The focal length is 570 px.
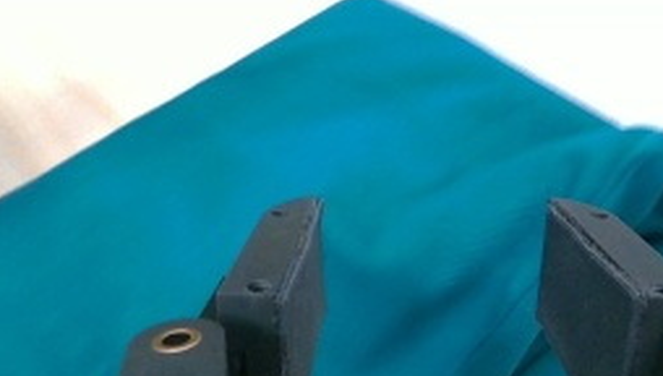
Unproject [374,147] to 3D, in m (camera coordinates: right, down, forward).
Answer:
(0.017, -0.015, 0.217)

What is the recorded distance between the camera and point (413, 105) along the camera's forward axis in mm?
226

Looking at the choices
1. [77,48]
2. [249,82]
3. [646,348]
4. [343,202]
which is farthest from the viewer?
[77,48]

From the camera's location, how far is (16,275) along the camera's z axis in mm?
199

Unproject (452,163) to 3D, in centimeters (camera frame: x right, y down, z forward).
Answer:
(4.5, -0.9, 20.8)

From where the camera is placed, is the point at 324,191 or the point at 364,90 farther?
the point at 364,90

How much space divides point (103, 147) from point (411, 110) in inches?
4.85

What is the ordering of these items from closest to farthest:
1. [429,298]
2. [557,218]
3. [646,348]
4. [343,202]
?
1. [646,348]
2. [557,218]
3. [429,298]
4. [343,202]

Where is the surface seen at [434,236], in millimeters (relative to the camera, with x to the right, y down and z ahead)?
(34, 16, 185)

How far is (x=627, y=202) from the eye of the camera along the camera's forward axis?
0.170 metres

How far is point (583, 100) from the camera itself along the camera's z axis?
0.754ft

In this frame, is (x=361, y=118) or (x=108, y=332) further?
(x=361, y=118)

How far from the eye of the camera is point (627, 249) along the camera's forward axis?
7.9 centimetres

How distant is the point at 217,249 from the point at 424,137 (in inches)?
3.41

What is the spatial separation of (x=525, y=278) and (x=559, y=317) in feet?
0.283

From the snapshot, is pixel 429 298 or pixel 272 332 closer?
pixel 272 332

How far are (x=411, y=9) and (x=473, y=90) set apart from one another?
0.070m

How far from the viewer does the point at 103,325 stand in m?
0.186

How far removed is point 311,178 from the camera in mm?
212

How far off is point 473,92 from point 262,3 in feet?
0.406

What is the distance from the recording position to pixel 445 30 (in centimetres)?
24.9

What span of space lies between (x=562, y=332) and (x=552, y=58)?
0.608ft

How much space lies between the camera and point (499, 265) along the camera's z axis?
0.177 m
